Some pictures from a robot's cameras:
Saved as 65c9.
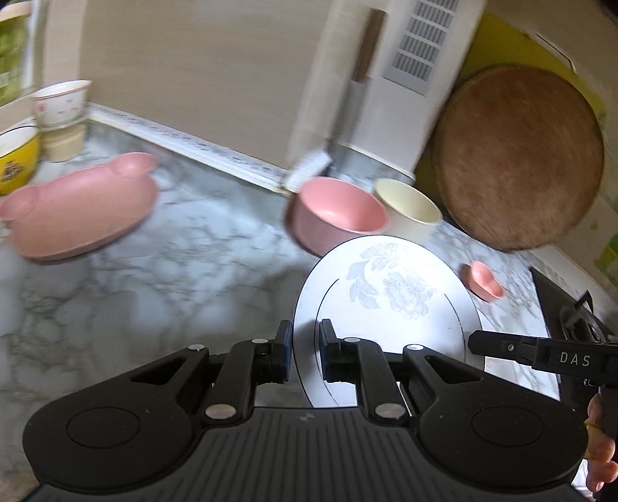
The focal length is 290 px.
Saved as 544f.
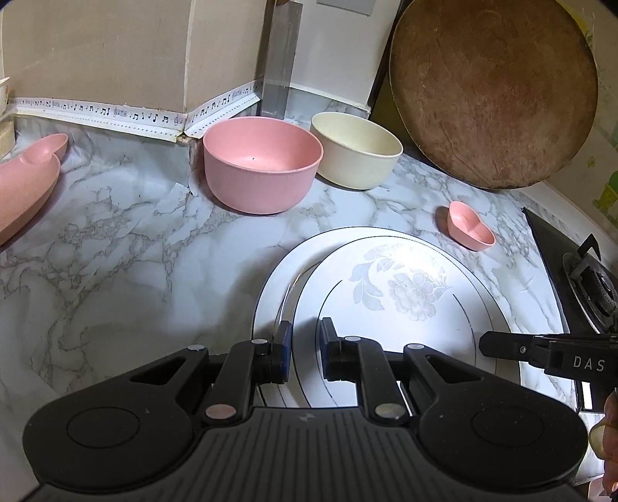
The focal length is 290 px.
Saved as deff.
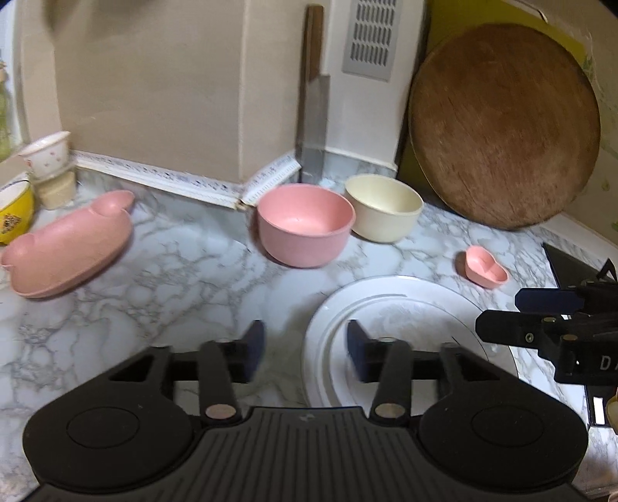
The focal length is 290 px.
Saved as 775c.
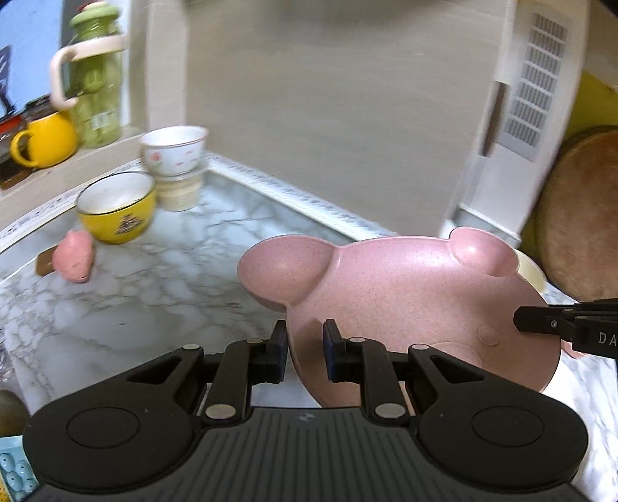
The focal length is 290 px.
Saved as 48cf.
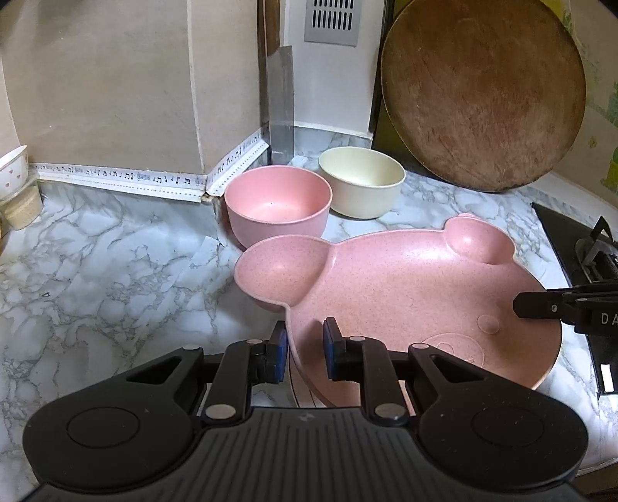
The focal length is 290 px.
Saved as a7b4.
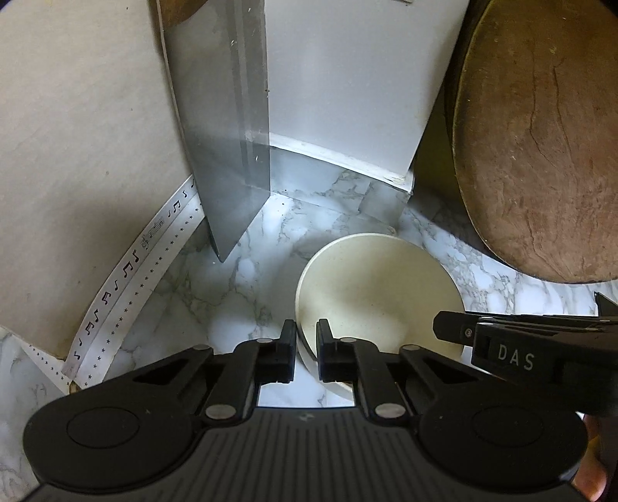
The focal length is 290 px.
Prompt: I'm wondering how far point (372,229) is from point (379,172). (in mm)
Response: 59 mm.

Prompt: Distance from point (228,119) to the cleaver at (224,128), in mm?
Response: 6 mm.

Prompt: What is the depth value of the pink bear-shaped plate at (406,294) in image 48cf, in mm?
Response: 195 mm.

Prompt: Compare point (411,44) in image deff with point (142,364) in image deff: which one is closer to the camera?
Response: Point (142,364) in image deff.

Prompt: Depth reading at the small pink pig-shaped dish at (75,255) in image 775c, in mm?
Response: 305 mm.

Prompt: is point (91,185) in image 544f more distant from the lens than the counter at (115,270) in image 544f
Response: Yes.

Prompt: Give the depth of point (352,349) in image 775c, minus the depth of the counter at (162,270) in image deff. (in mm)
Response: -202 mm.

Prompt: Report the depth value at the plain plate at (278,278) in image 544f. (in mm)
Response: 173 mm.

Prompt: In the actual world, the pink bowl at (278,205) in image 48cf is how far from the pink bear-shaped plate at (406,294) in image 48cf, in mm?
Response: 210 mm.

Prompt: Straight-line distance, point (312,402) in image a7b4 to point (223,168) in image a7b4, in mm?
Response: 175 mm.

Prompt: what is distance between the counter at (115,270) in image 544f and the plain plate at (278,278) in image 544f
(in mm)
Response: 134 mm.

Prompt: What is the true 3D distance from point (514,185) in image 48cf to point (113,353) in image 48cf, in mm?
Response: 635 mm.

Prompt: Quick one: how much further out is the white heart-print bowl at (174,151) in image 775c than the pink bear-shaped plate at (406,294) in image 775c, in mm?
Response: 174 mm.

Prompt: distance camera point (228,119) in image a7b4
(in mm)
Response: 171 mm.

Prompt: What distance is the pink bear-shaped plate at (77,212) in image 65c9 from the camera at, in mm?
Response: 271 mm.

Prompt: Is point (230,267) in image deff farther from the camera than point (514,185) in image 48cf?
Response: No.

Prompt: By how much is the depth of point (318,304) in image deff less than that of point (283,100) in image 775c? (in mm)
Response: 51 mm.

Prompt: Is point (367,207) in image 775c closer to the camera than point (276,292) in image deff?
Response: No.

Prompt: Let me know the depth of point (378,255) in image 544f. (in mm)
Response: 201 mm.

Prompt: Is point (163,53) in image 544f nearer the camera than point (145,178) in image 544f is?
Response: Yes.

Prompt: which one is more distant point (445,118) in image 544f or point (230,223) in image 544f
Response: Point (445,118) in image 544f.

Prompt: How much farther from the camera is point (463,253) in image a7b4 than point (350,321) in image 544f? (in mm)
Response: 95 mm.

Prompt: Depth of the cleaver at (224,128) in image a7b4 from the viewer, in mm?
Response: 172 mm.

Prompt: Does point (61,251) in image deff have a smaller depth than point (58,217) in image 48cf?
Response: Yes.

